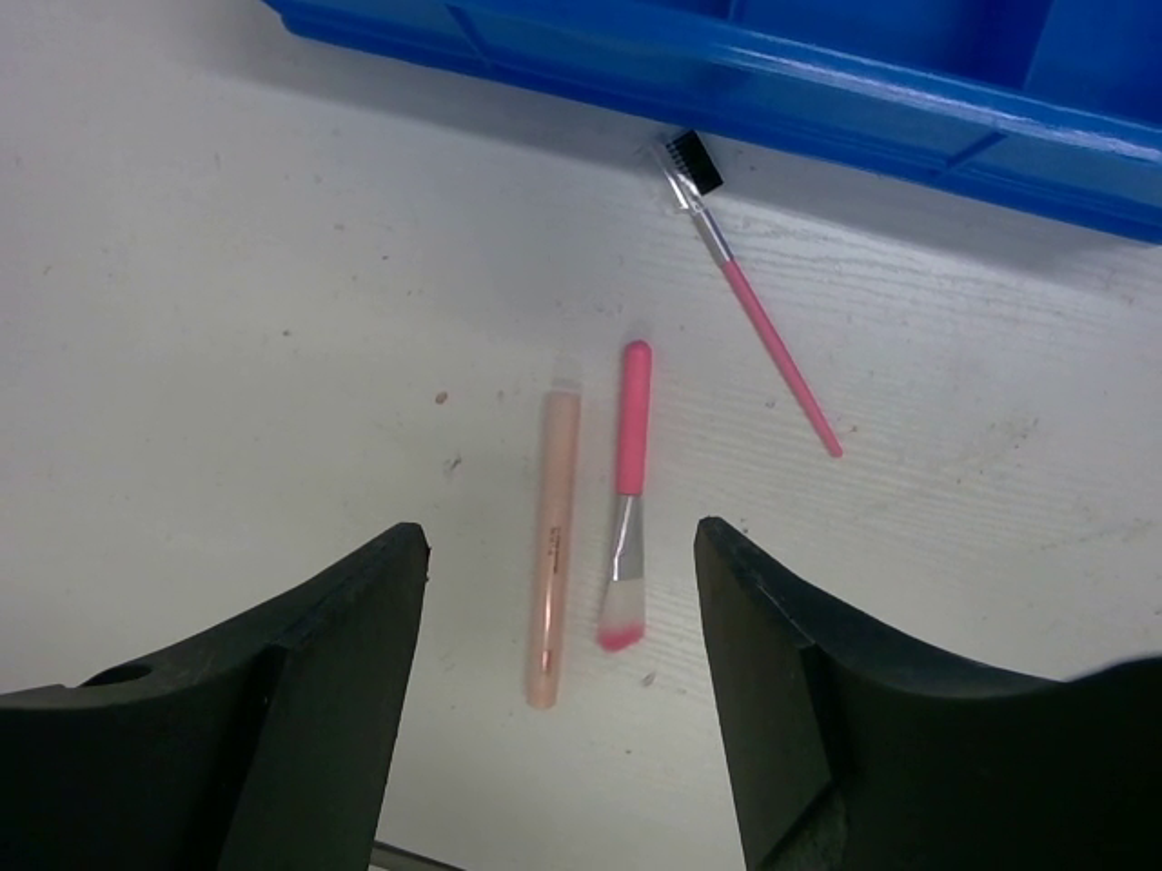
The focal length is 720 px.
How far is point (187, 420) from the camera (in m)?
0.304
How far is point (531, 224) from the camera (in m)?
0.274
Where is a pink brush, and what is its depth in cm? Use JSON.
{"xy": [623, 608], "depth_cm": 29.2}
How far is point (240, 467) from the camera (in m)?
0.305
